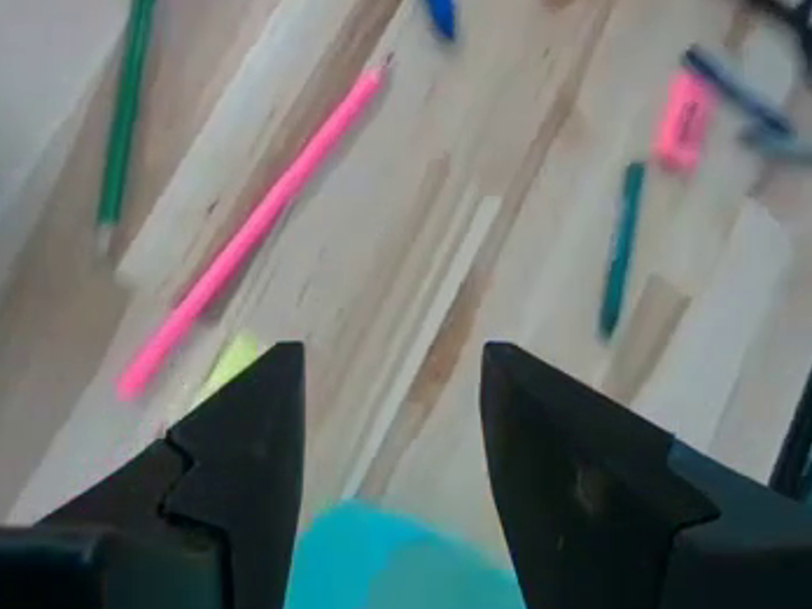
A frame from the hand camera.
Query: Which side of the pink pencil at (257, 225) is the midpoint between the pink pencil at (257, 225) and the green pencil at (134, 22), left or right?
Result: Left.
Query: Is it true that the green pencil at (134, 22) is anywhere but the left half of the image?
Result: No.
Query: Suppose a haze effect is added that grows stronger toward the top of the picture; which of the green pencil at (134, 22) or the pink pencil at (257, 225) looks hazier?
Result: The green pencil.
